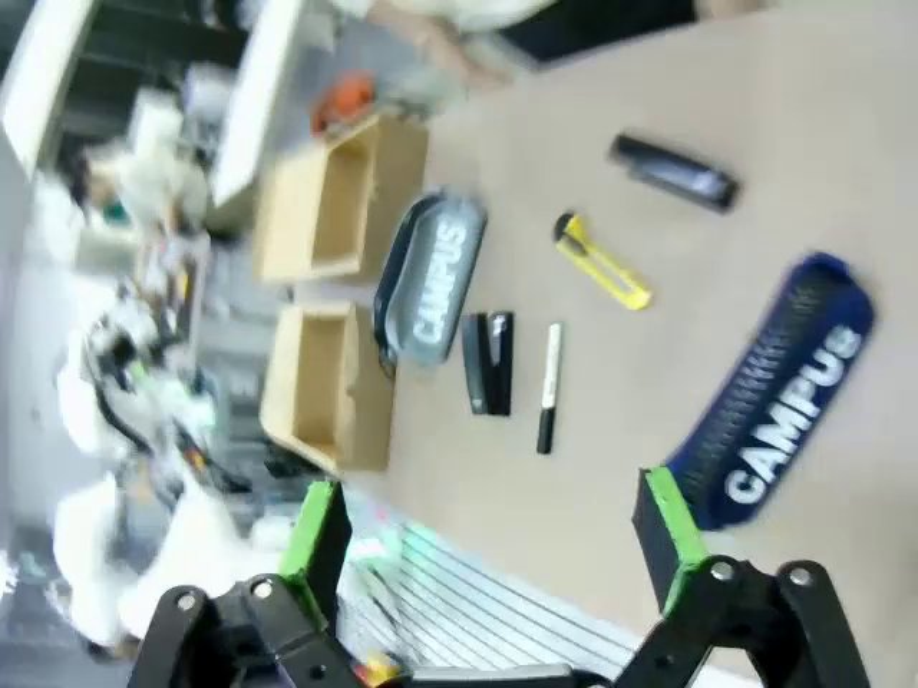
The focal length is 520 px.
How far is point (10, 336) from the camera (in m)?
4.12
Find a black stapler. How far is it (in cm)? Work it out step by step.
Pixel: (485, 333)
Opposite edges: (465, 363), (511, 363)
Size in pixels = 511 - 465 = 46 px
Physical size ~ 5.3 cm
Depth = focal length * physical size / size in pixels = 520 * 5.3 / 46 = 59.9 cm
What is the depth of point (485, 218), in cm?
64.2
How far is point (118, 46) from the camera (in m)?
4.23
